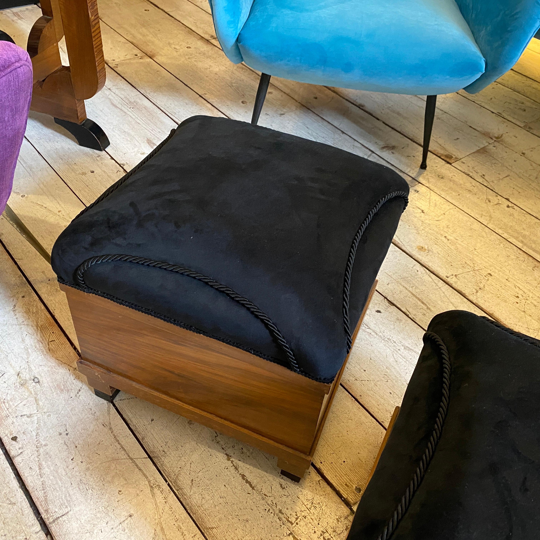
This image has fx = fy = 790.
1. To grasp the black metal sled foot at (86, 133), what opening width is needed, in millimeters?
Close to 63 mm.
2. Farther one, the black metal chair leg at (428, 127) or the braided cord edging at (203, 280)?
I think the black metal chair leg.
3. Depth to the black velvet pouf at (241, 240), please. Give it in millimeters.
Looks like 1053 mm.
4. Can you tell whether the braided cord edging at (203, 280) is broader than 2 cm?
no
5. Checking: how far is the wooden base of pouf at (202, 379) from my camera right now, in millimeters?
1148 mm or so.
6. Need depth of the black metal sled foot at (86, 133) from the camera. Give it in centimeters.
Roughly 178.7 cm.
